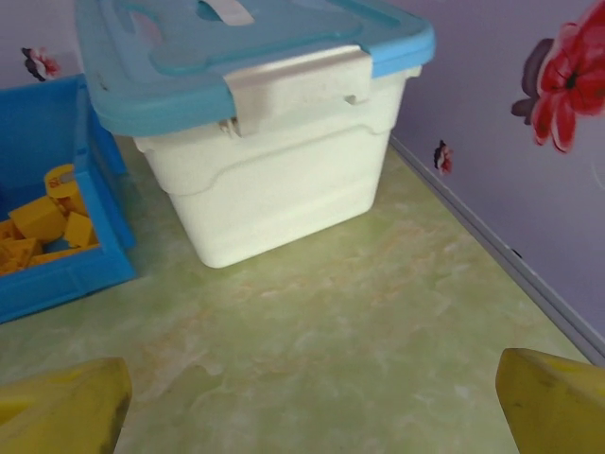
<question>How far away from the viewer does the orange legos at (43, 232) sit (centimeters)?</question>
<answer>about 36.3 cm</answer>
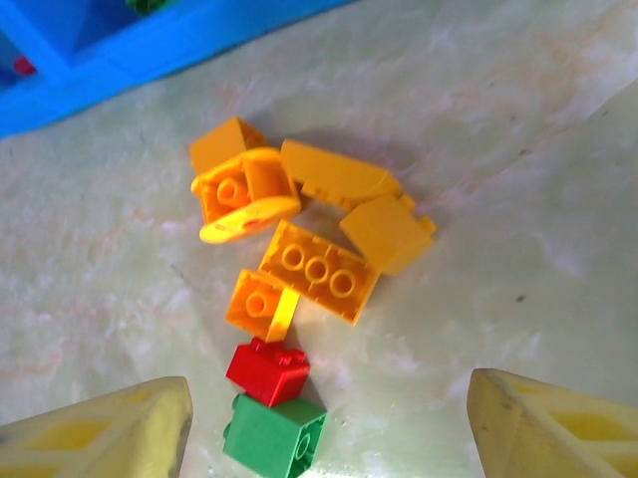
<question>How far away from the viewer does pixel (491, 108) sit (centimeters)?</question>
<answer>about 20.1 cm</answer>
